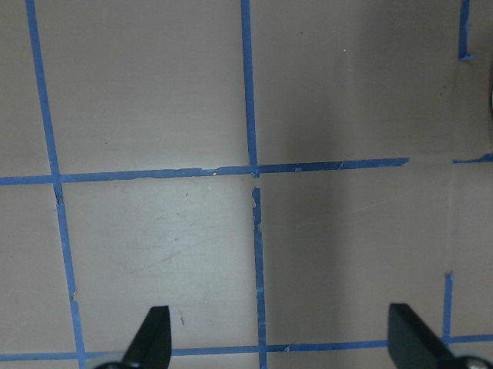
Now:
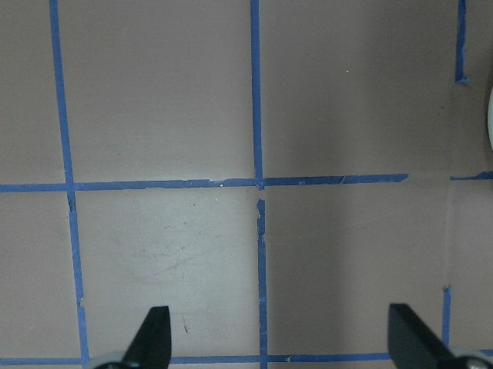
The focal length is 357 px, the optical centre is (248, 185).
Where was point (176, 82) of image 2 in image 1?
[163, 66]
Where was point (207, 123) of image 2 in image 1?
[197, 108]
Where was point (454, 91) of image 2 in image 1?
[457, 69]
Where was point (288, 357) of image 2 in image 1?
[287, 346]
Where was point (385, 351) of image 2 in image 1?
[385, 340]
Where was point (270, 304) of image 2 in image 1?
[268, 294]
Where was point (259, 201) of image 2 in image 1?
[255, 189]
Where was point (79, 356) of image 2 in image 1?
[75, 350]
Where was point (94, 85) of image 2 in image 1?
[76, 71]
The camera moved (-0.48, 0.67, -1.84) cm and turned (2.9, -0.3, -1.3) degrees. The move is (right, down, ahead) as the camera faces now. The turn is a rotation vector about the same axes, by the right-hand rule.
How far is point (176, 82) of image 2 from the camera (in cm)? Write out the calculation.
Same point in image 1: (163, 66)
Lens distortion: small
With the camera's turn undone = (163, 66) rotated by (-2.9, 0.3, 1.3) degrees = (169, 84)
Parallax in x = 169 - 176 = -7 px, too small to triangulate
Depth by eye: about 43.0 cm
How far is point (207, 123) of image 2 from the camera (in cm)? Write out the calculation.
Same point in image 1: (197, 108)
Lens distortion: small
With the camera's turn undone = (197, 108) rotated by (-2.9, 0.3, 1.3) degrees = (201, 126)
Parallax in x = 201 - 207 = -6 px, too small to triangulate
Depth by eye: about 43.6 cm
